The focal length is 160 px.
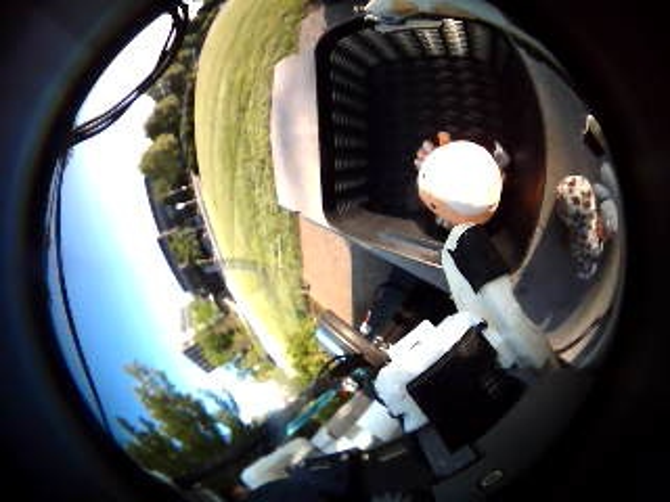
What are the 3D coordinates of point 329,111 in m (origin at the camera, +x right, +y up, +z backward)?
(-0.006, 0.214, -0.203)

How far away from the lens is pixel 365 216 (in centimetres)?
30.7

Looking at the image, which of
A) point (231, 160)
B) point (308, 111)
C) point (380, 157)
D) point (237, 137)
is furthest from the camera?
point (231, 160)

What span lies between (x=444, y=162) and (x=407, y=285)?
53.1cm

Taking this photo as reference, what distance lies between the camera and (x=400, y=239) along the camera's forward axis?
231 mm

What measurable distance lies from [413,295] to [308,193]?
1.489 feet

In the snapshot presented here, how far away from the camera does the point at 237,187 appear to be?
257.2cm

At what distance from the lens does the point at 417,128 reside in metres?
0.223

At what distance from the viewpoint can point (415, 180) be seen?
0.894ft

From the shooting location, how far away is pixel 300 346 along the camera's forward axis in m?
1.876

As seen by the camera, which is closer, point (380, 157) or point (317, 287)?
point (380, 157)

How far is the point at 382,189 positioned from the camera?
32.6cm

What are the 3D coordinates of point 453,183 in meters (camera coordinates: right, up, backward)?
(0.146, 0.078, -0.157)

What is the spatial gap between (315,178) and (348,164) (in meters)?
0.201

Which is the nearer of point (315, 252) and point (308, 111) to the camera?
point (308, 111)

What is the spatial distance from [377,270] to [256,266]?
5.490ft

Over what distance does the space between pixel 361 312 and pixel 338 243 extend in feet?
2.418

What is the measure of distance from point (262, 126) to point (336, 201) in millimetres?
1818

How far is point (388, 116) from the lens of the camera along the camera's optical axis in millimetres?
244

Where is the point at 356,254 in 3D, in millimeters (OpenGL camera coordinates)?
(181, -56, -1226)

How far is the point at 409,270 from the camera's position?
374 mm

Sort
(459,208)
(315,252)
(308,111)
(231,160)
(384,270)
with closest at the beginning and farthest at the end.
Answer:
(459,208) → (308,111) → (384,270) → (315,252) → (231,160)

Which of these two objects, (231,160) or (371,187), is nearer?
(371,187)
